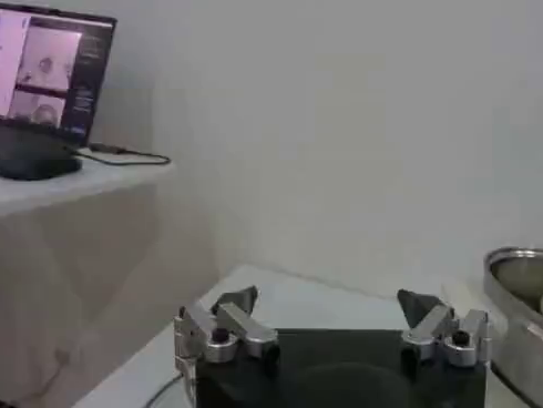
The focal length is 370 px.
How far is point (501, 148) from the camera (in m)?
0.628
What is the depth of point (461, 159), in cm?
65.1
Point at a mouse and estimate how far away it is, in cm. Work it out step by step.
Location: (34, 163)
Edges: (38, 146), (38, 180)
Size in pixels = 180 - 146 = 34 px
Physical size ~ 4.8 cm
Distance from the camera = focal length * physical size / size in pixels = 370 * 4.8 / 34 = 52.2 cm
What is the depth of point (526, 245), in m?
0.651
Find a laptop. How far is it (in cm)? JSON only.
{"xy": [34, 50], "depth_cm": 75.0}
